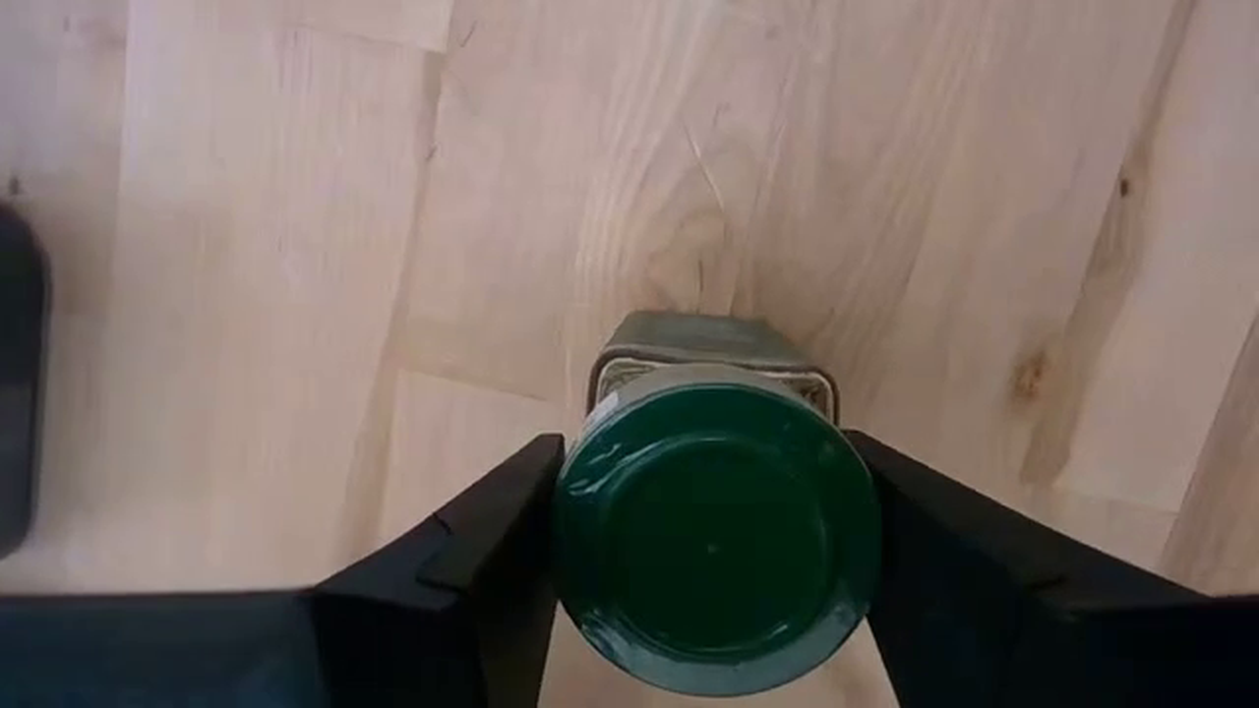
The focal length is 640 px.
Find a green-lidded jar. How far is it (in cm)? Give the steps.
Pixel: (719, 504)
Edge pixels: (570, 459), (868, 600)
Span in the image = √((868 − 570)² + (600 − 459)²) = 330 px
Real span ≈ 4.3 cm
Depth = focal length × real span ÷ span in the image = 640 × 4.3 ÷ 330 = 8.3 cm
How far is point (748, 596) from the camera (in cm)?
8.0
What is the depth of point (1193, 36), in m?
0.16
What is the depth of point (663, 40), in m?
0.17
